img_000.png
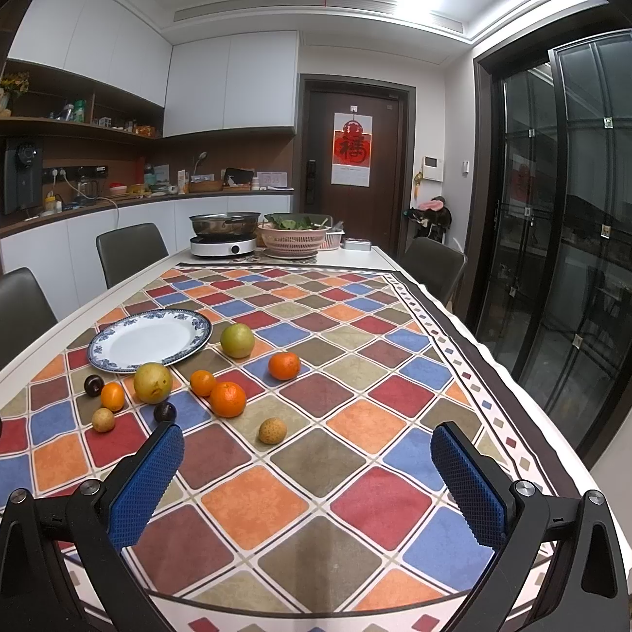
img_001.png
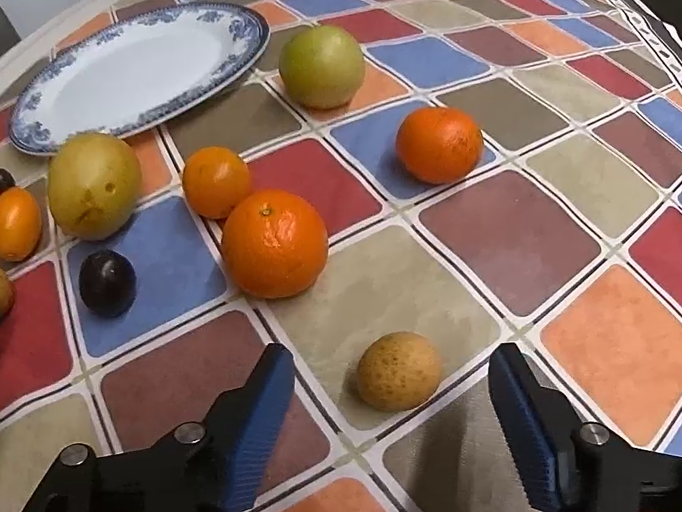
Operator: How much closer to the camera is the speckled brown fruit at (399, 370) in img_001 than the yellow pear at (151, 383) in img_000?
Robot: 17.5cm
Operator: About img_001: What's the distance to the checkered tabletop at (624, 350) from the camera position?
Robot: 15.4cm
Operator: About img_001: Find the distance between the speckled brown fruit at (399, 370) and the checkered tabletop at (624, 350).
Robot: 10.1cm
